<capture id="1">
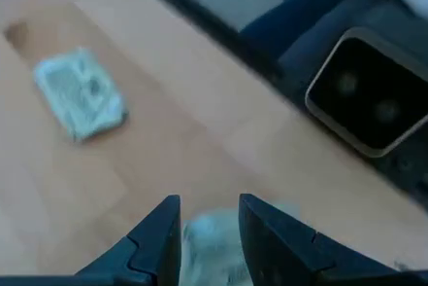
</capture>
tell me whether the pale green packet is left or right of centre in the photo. Left.
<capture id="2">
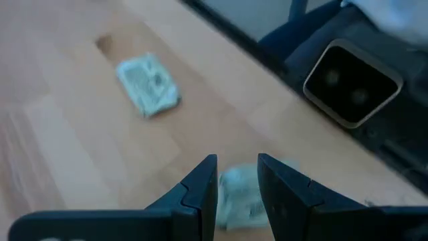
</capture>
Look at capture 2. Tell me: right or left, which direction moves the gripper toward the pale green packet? Left.
